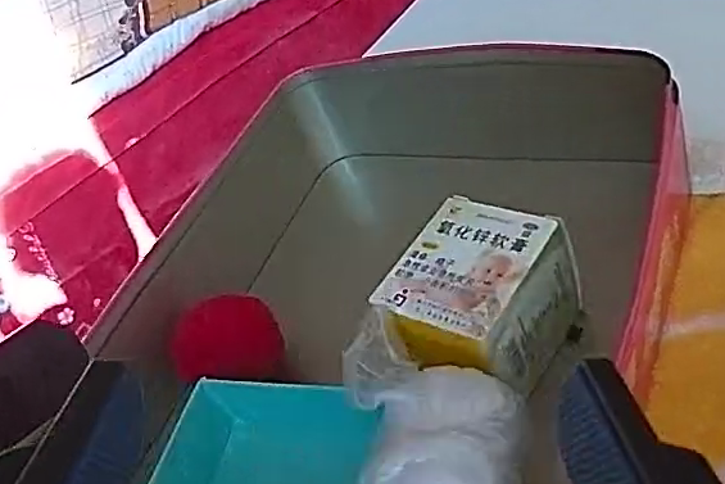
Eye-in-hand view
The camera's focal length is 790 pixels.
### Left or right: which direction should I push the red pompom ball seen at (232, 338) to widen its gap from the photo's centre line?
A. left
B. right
A.

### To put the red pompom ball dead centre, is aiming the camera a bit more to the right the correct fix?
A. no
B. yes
A.

